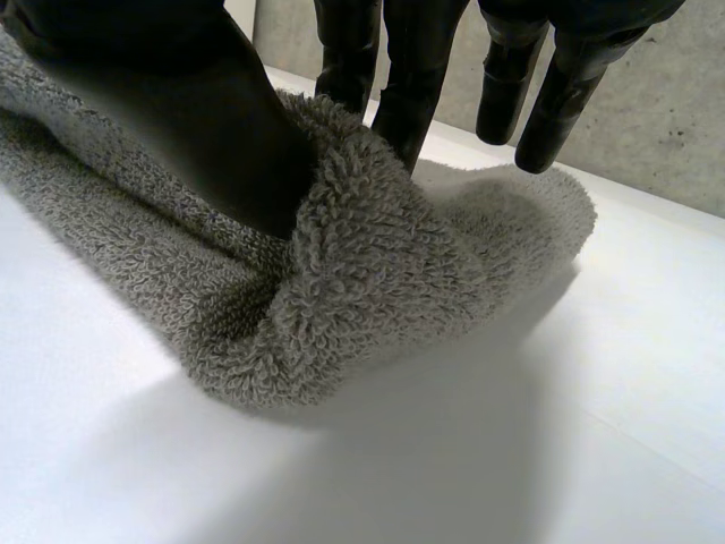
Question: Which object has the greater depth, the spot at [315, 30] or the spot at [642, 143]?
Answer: The spot at [315, 30] is more distant.

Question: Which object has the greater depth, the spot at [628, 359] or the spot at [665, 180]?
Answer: The spot at [665, 180] is more distant.

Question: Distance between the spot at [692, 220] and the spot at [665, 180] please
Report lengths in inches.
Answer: Straight line: 3.2 inches.

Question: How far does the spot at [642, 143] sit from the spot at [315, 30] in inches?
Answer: Roughly 23.3 inches in a straight line.

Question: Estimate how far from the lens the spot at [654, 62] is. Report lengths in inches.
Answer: About 21.2 inches from the camera.

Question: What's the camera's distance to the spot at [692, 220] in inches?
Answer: 19.8 inches.

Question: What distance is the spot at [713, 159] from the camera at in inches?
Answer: Roughly 20.7 inches from the viewpoint.

